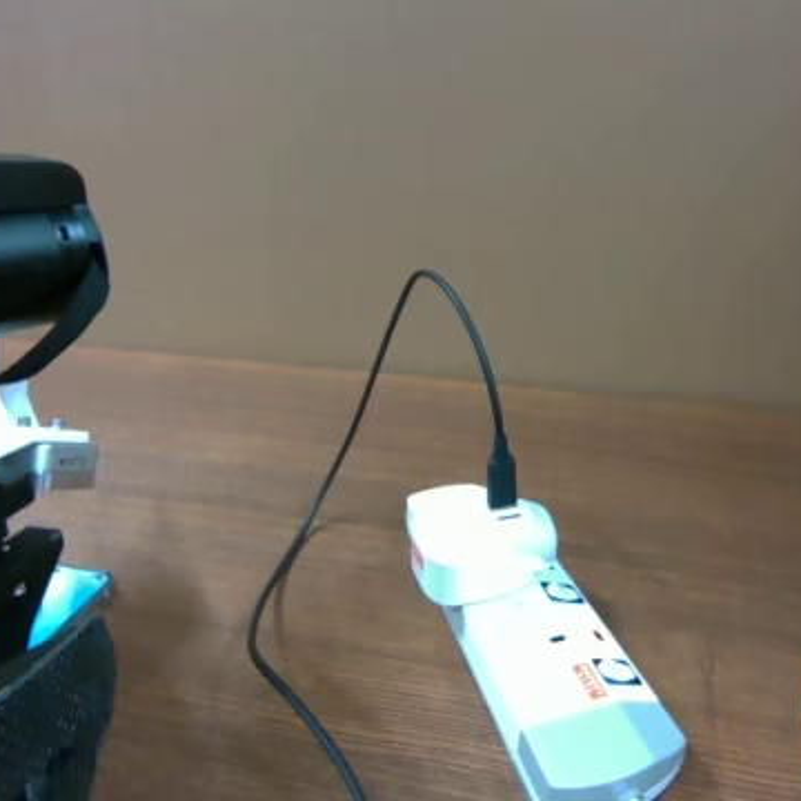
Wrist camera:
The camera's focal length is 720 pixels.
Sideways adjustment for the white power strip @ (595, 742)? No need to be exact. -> For the white power strip @ (595, 742): 0.05 m to the right.
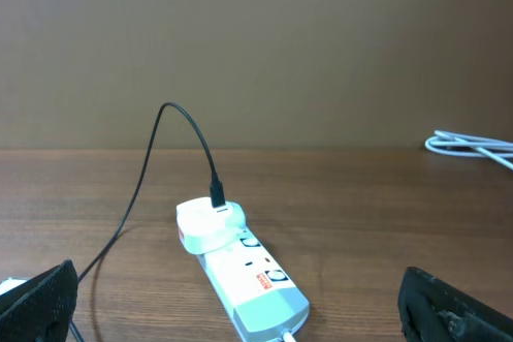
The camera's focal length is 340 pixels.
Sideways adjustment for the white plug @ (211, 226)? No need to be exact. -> For the white plug @ (211, 226): 0.03 m to the left.
